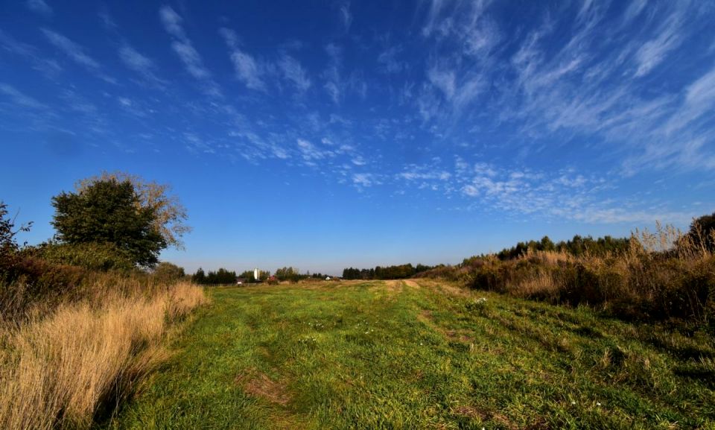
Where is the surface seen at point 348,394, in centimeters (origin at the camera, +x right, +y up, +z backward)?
(-13, -258, -445)

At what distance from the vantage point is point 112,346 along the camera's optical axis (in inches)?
206

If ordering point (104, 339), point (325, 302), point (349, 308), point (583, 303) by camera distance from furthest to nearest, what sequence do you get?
point (325, 302) > point (349, 308) > point (583, 303) > point (104, 339)

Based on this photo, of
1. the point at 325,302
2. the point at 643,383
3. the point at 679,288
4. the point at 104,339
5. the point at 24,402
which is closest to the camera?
the point at 24,402

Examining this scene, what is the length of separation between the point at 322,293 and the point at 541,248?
63.9 feet

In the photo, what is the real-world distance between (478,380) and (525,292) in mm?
10550

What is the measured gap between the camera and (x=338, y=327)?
352 inches

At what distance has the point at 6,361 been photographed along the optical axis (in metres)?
4.66

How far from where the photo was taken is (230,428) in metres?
3.73

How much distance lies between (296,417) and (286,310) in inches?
349

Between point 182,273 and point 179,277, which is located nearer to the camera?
point 179,277

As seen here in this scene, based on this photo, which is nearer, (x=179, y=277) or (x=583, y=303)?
(x=583, y=303)

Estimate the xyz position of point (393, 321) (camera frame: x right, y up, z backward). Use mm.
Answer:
(1086, -3202, -9297)

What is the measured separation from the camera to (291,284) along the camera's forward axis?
3816 cm

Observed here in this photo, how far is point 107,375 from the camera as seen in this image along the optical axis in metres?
4.55

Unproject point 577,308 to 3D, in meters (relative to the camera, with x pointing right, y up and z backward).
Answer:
(6.76, -2.86, -9.50)

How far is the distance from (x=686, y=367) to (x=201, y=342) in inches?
365

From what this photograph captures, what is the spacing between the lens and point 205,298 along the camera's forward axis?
53.9 ft

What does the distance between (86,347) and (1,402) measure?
5.49ft

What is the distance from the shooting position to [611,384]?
4.28 meters

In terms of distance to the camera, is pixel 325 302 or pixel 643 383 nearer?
pixel 643 383

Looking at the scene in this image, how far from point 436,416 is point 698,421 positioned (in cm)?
277

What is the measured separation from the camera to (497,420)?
11.7 feet
